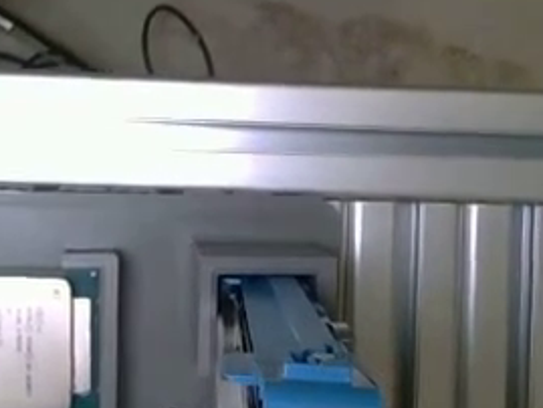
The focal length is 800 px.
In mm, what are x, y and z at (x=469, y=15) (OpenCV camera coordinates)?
(280, -270, 1132)

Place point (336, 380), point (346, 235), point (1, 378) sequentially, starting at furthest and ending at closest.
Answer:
point (346, 235) > point (1, 378) > point (336, 380)

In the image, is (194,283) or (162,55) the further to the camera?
(162,55)

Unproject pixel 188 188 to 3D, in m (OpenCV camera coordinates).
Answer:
(-0.027, -0.005, 0.258)

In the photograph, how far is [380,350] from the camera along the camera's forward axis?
27.3cm

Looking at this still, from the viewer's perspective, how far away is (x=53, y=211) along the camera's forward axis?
24.7 centimetres

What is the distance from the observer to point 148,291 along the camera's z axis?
0.251 metres

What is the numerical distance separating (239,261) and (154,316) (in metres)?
0.050

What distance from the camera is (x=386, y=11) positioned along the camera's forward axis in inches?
43.89

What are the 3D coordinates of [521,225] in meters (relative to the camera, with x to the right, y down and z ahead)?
(0.085, 0.007, 0.279)

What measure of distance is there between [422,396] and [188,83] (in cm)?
13.1

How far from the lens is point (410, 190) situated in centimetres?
27.1

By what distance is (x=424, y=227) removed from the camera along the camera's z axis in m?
0.273

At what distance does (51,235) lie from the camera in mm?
246

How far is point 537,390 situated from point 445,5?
925 mm

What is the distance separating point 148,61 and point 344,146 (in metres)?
0.837

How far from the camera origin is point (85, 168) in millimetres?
253

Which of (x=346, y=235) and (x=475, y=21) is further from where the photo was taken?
(x=475, y=21)

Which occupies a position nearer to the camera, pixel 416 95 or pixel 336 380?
pixel 336 380

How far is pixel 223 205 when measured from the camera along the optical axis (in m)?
0.255

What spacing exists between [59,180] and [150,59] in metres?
0.840

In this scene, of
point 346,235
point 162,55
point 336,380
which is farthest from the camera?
point 162,55

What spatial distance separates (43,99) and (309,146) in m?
0.088
